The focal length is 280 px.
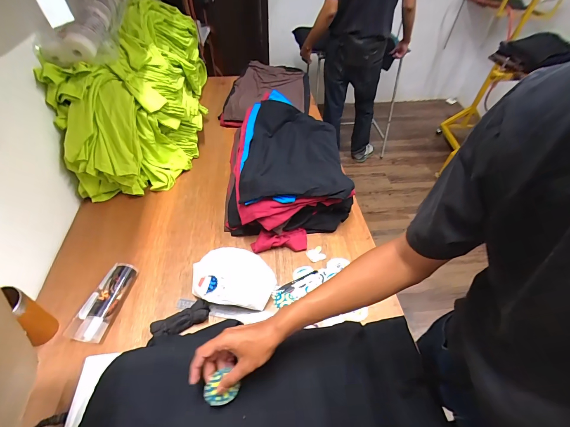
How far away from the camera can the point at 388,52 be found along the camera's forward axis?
6.068 feet

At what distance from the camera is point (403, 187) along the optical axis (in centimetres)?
218.8

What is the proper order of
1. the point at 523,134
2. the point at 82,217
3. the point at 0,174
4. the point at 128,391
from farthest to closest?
the point at 82,217
the point at 0,174
the point at 128,391
the point at 523,134

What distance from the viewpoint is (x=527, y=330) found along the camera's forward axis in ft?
0.960

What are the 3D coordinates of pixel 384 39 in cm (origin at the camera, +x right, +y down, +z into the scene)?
(60.5, -105.9, 168.7)

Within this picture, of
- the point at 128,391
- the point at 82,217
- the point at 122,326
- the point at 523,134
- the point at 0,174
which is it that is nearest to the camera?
the point at 523,134

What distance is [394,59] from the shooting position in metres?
1.980

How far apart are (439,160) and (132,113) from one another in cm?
244.9

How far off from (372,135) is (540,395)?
8.170 feet

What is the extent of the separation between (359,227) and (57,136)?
37.27 inches

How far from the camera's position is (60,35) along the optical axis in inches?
29.91

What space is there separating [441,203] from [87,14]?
1.095 m

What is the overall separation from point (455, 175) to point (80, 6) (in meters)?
1.123

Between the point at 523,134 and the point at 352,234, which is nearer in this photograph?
the point at 523,134

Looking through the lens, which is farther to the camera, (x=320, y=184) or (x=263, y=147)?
(x=263, y=147)

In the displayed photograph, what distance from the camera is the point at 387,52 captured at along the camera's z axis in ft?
6.051

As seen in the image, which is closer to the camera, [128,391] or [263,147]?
[128,391]

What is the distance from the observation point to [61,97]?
0.778 m

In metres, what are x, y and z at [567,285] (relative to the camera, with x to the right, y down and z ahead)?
(0.247, 0.063, 0.241)

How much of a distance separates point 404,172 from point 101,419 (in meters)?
2.384

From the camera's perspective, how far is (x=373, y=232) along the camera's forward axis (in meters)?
1.835

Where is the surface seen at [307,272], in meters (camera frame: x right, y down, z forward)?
(0.061, 0.161, 0.755)

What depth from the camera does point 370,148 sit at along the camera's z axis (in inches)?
100.31
